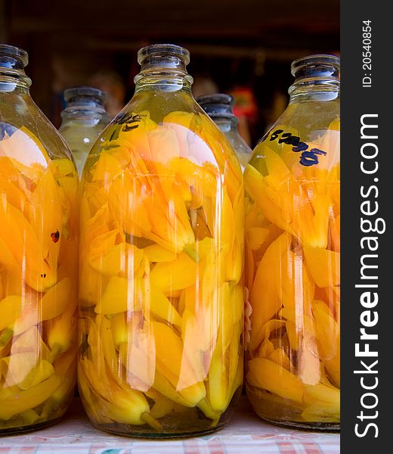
Query: How far away does the bottle neck at (163,74) sit from the point where this was shot?
Result: 554 mm
Query: What distance separates the bottle rim at (165,51) from the camera?
Result: 549 mm
Query: Report the depth value at the glass bottle at (162,262).
Result: 510 mm
Query: depth from camera for the blue handwritten marking at (298,147)
Result: 549 mm
Query: Give an estimate of the distance between the glass bottle at (162,262) and the spot at pixel (173,369).
Result: 59 mm
Query: What's the distance from my viewpoint to the spot at pixel (173,369)?
Result: 507 mm
Query: depth from camera for the spot at pixel (292,291)
Result: 540 mm
